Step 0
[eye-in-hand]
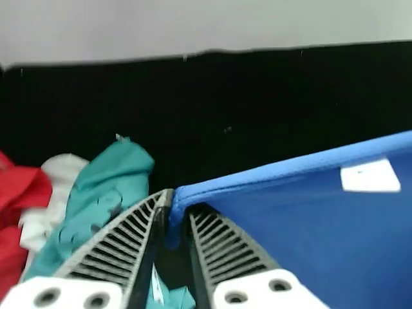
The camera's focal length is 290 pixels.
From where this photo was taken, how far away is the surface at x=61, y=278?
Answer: 3.0 in
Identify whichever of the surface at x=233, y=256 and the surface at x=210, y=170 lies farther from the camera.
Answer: the surface at x=210, y=170
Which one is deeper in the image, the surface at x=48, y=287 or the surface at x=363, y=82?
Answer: the surface at x=363, y=82
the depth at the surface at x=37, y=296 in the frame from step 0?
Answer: 2.7 in
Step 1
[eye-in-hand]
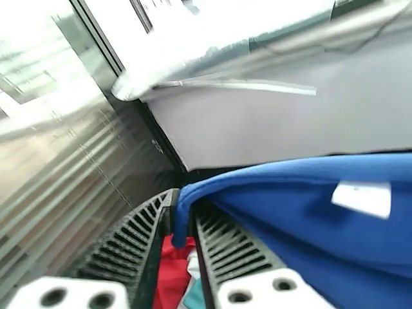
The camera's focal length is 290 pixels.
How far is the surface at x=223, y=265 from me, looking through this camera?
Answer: 3.4 in
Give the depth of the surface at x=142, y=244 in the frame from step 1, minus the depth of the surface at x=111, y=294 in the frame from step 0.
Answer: 1.0 in
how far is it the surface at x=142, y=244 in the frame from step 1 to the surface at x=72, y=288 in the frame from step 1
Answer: 1.1 in
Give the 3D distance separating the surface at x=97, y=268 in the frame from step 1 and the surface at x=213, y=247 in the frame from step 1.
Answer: 1.4 in
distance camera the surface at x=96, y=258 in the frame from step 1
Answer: 3.4 in
